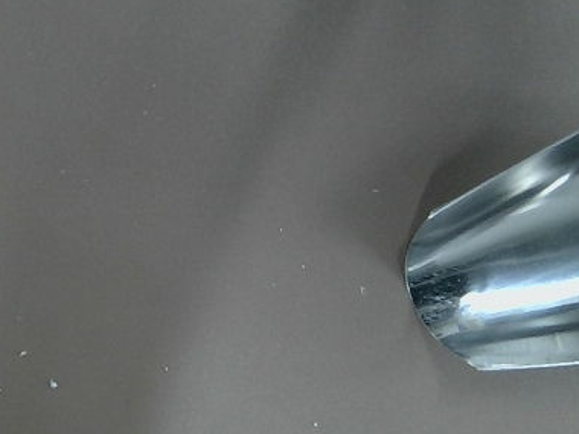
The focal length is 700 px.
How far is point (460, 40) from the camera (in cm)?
29.7
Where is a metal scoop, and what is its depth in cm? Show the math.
Location: (558, 262)
Edge pixels: (545, 148), (562, 364)
Apparent size = √((562 - 545)² + (364 - 148)²) = 217 px
Actual size ≈ 9.0 cm
Depth = focal length × actual size / apparent size = 700 × 9.0 / 217 = 29.0 cm
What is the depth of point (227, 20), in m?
0.301
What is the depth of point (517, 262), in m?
0.291
